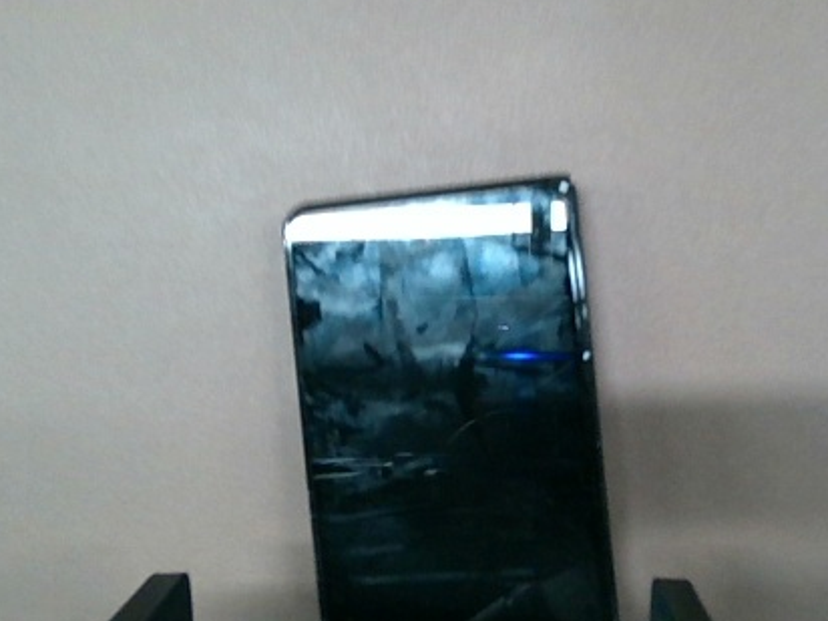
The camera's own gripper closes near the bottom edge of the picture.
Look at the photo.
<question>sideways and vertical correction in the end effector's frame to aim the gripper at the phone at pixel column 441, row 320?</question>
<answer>right: 0.2 cm, then up: 5.4 cm</answer>
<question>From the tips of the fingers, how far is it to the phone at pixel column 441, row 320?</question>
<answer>6.6 cm</answer>
